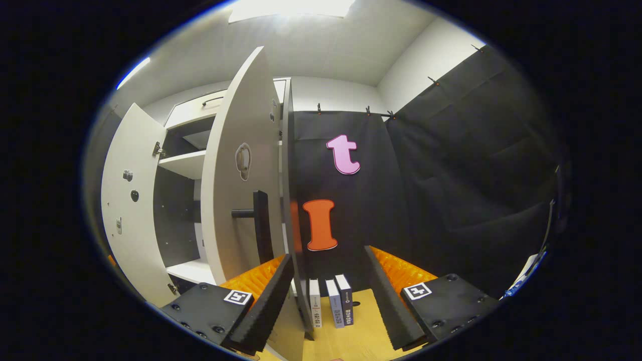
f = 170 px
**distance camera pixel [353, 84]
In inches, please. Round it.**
69 in

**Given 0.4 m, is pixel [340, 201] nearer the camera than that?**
no

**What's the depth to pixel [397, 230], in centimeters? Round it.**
84 cm

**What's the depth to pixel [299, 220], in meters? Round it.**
0.81 m

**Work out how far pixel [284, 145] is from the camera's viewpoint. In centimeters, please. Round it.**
39 cm

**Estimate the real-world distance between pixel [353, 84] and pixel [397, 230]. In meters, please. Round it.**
2.07 m

